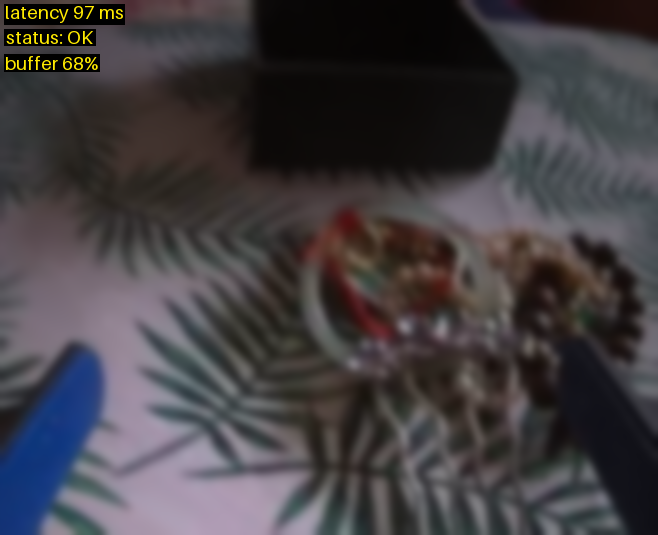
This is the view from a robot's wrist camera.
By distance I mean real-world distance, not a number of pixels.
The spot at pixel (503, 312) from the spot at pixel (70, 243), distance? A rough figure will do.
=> approx 7 inches
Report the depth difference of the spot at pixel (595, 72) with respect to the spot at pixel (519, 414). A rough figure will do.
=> 8 inches, approximately.
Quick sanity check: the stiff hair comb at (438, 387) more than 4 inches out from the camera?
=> yes
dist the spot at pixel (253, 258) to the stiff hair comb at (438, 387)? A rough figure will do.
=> Close to 4 inches.
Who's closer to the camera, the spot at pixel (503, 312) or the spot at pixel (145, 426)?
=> The spot at pixel (145, 426) is in front.
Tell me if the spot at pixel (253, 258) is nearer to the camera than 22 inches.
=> yes
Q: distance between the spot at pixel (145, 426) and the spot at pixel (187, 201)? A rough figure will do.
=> ~4 inches
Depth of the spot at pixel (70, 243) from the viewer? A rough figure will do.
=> Approximately 9 inches.
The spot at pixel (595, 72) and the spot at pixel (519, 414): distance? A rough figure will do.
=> About 13 inches, straight-line.
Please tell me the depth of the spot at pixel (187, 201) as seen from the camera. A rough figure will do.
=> Somewhere near 10 inches.
